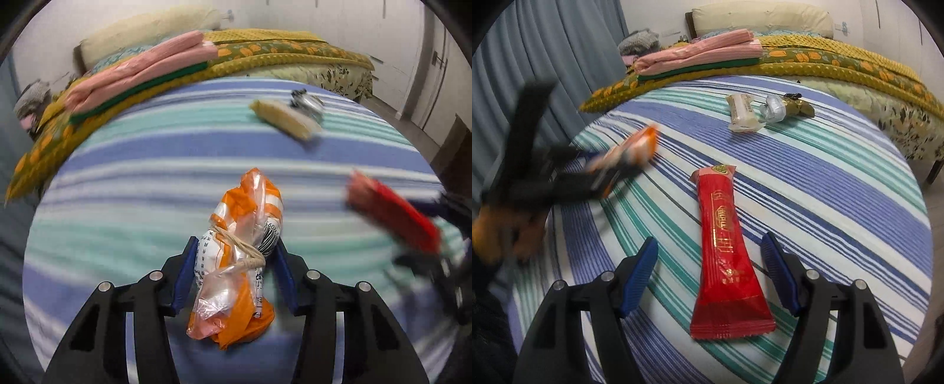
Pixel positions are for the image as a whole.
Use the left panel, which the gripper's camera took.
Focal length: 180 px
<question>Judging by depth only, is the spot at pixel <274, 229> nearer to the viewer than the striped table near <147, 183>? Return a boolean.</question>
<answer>True</answer>
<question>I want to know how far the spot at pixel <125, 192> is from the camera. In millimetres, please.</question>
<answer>Approximately 162 millimetres.</answer>
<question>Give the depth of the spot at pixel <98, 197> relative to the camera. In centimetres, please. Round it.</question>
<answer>Approximately 16 centimetres.</answer>
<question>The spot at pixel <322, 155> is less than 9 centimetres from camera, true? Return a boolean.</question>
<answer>False</answer>
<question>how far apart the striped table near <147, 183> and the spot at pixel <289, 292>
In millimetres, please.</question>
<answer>Approximately 159 millimetres.</answer>
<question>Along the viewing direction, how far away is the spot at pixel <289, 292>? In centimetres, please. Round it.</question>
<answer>Approximately 7 centimetres.</answer>
